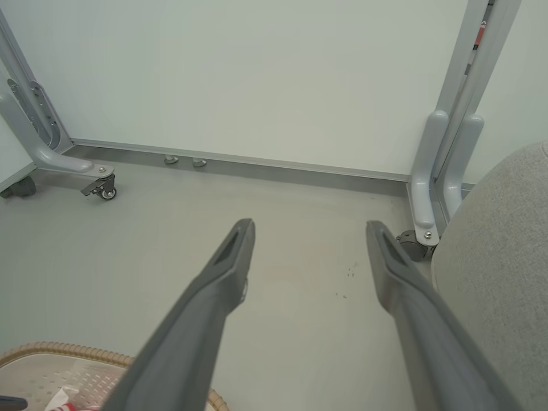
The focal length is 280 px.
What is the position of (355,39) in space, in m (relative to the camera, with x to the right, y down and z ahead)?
(0.146, -0.299, 0.487)

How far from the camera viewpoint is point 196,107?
663 millimetres

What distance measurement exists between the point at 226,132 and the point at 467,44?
0.52 meters

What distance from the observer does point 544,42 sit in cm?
40.3

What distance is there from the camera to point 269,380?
404mm

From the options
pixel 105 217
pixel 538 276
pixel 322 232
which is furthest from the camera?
pixel 105 217

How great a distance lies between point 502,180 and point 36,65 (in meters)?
0.97

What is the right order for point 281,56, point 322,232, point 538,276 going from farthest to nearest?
point 322,232
point 281,56
point 538,276

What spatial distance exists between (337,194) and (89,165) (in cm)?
61.3

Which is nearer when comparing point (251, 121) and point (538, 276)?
point (538, 276)

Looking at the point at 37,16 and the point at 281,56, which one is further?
the point at 37,16

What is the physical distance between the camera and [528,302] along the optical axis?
0.19 m

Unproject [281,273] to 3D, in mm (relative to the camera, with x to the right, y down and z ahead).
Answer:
(15, 131, 541)

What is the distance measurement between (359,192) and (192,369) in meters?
0.69

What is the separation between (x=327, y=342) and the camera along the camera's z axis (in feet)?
1.43

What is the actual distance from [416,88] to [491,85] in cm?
13.0

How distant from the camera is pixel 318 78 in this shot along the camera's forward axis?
548 mm

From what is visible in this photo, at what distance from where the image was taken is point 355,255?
558 mm

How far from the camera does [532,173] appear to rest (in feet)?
0.79

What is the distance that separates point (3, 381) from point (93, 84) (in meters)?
0.63

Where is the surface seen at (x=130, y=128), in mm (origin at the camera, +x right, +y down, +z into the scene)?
(-371, -201, 753)

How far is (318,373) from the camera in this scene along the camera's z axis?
405mm

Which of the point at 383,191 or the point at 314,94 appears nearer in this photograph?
the point at 314,94
